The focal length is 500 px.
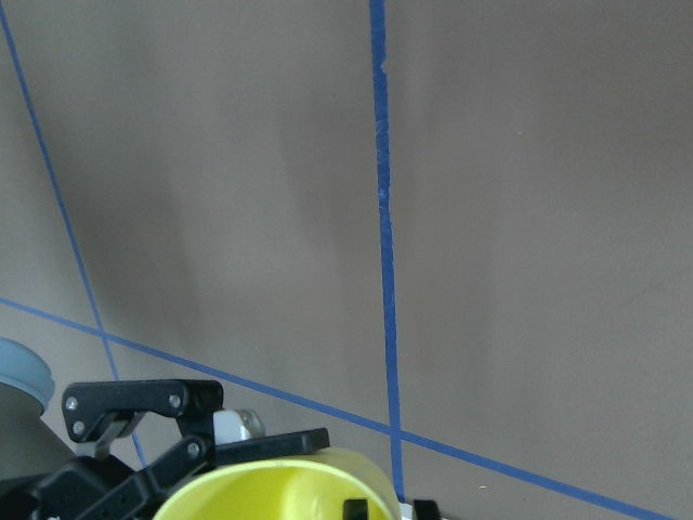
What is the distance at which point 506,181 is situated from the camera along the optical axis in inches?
11.67

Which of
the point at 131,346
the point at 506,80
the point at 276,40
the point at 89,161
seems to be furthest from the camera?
the point at 131,346

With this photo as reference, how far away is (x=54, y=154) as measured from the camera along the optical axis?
0.508 metres

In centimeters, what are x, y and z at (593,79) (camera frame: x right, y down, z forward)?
(12.7, -9.1, 25.5)

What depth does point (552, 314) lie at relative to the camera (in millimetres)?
315

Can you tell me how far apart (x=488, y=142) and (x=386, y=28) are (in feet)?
0.297

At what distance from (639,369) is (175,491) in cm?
26.7

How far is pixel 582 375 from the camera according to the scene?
0.321m

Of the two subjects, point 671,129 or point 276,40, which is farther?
point 276,40

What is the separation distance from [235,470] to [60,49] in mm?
425

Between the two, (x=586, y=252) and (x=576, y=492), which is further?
(x=576, y=492)

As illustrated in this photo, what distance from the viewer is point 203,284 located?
472 mm

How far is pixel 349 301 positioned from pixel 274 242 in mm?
78

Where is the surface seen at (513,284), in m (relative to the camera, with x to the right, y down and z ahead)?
(0.107, 0.016, 0.319)

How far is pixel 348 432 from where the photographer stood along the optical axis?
1.488ft

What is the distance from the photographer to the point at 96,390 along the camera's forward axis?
218mm

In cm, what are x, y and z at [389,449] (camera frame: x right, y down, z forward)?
(3.8, 16.5, 43.5)

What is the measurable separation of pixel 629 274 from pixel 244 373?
35.1 cm

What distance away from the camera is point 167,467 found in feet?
0.625

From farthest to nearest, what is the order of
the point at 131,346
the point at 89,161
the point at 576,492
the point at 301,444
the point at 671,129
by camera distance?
the point at 131,346
the point at 89,161
the point at 576,492
the point at 671,129
the point at 301,444

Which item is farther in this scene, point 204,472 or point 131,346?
point 131,346

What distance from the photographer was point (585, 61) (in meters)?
0.253

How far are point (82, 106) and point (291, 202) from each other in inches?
9.19
